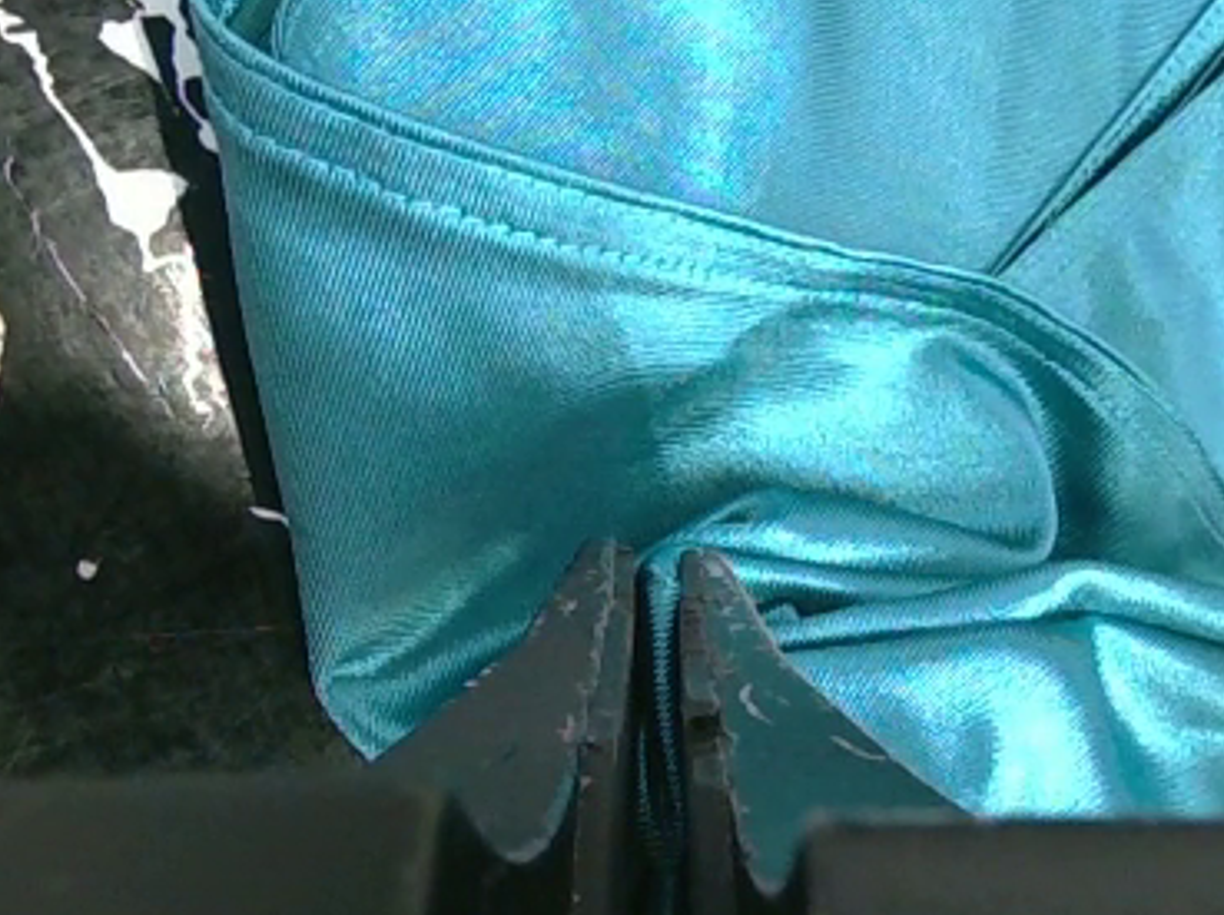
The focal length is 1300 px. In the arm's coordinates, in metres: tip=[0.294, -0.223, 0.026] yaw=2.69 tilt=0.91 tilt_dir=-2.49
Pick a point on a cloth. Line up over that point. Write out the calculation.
Cloth: pixel (867, 101)
Spot straight below the gripper: (668, 580)
Gap right in the picture ≈ 0.037 m
Gap up in the picture ≈ 0.060 m
Picture right, in the arm's axes = (cos(yaw), sin(yaw)) = (cos(2.69), sin(2.69)) = (-0.900, 0.436)
Picture up, in the arm's axes = (-sin(yaw), cos(yaw)) = (-0.436, -0.900)
Move = gap right × picture right + gap up × picture up = 0.037 × (-0.900, 0.436) + 0.060 × (-0.436, -0.900) = (-0.059, -0.038) m
New position = tip + move = (0.294, -0.223) + (-0.059, -0.038) = (0.235, -0.261) m
Distance to move = √((-0.059)² + (-0.038)²) = 0.070 m
Lined up before moving (within 0.02 m)? 0.070 ≥ 0.02, so no
